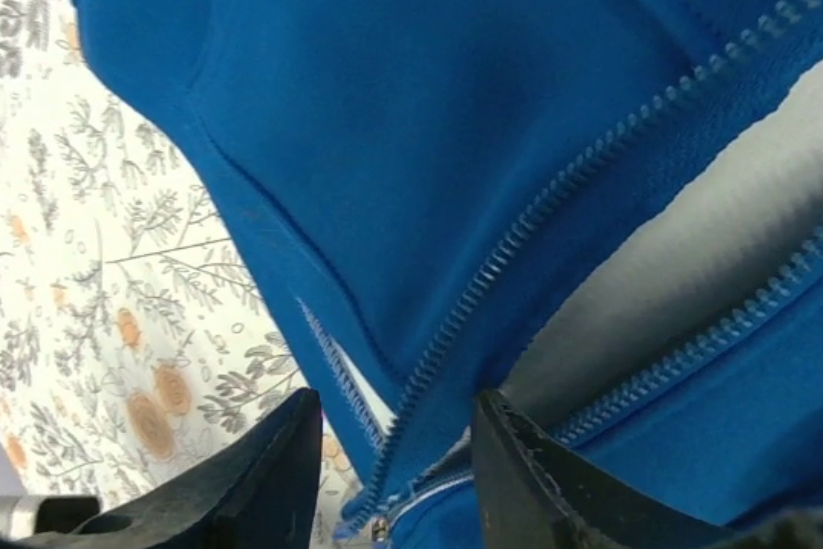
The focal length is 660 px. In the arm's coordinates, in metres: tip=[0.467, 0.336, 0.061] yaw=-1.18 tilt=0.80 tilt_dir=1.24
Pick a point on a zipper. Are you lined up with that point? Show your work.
Zipper: pixel (751, 314)
Going straight down, the gripper lands at: (449, 370)
Gap right in the picture ≈ 0.063 m
Gap up in the picture ≈ 0.028 m
Picture right, in the arm's axes = (cos(yaw), sin(yaw)) = (cos(-1.18), sin(-1.18)) = (0.381, -0.925)
Picture up, in the arm's axes = (-sin(yaw), cos(yaw)) = (0.925, 0.381)
Move = gap right × picture right + gap up × picture up = 0.063 × (0.381, -0.925) + 0.028 × (0.925, 0.381) = (0.050, -0.048) m
Goal = tip + move = (0.467, 0.336) + (0.050, -0.048) = (0.517, 0.288) m
Distance to move = √(0.050² + (-0.048)²) = 0.069 m
Lined up (within 0.02 m)? 0.069 ≥ 0.02, so no
